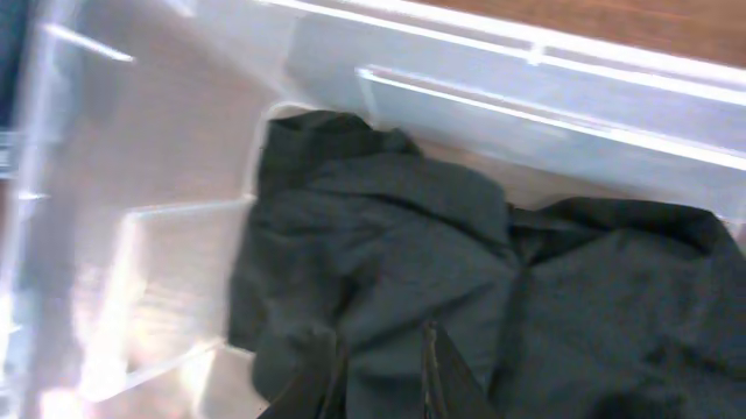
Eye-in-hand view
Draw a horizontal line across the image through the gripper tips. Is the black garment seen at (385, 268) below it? no
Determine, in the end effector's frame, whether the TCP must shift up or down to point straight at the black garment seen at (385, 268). down
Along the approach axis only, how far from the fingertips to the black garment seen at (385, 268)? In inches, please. about 3.4 in
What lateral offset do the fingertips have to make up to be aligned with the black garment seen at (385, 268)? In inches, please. 0.3 in to the right
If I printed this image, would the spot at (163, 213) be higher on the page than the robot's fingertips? yes
